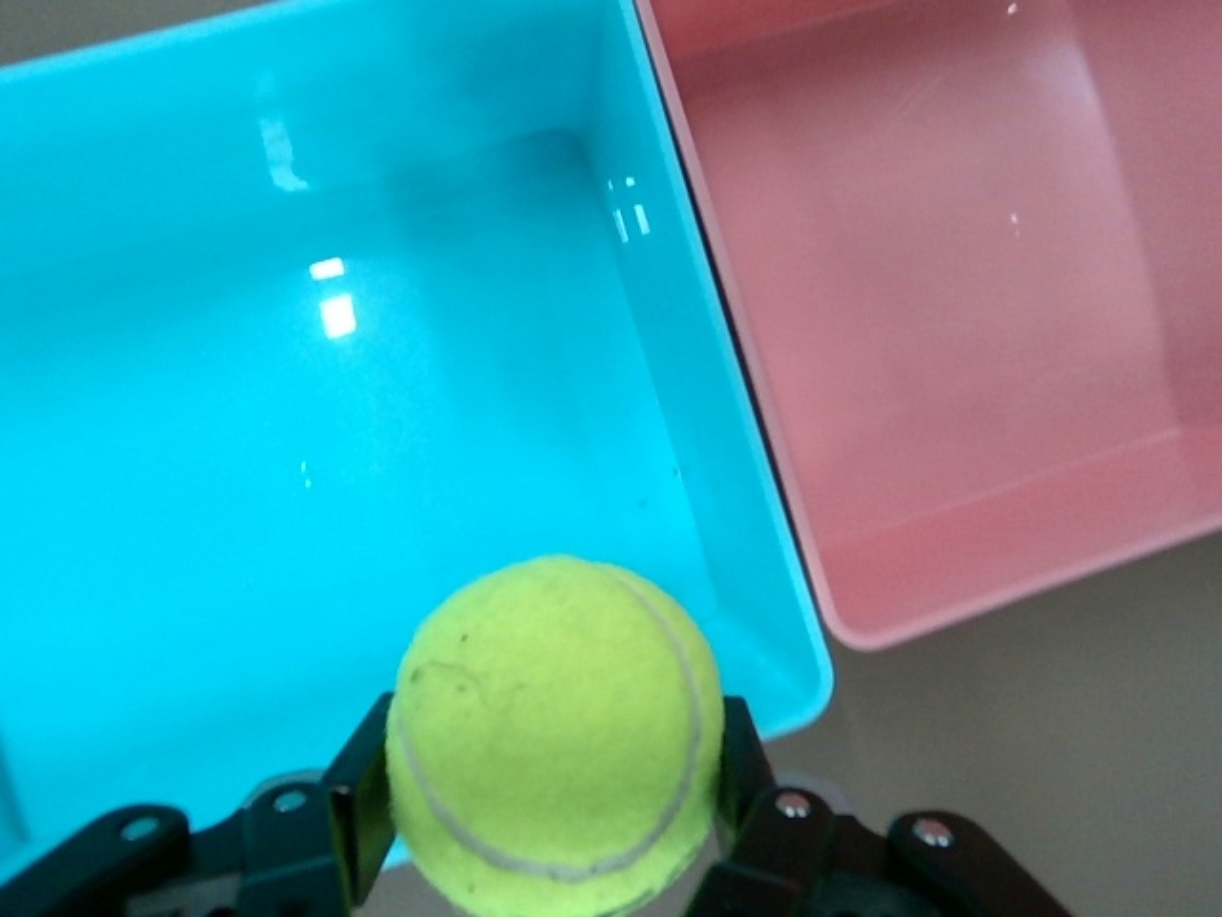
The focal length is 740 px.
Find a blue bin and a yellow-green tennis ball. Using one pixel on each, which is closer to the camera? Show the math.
Blue bin: pixel (367, 335), depth ~ 30.6 cm
Yellow-green tennis ball: pixel (554, 726), depth ~ 12.5 cm
Compare the depths: 12.5 < 30.6
Closer: yellow-green tennis ball
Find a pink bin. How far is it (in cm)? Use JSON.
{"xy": [961, 195], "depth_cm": 32.7}
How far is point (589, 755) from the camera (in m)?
0.124
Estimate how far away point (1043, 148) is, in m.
0.329
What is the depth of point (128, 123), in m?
0.239
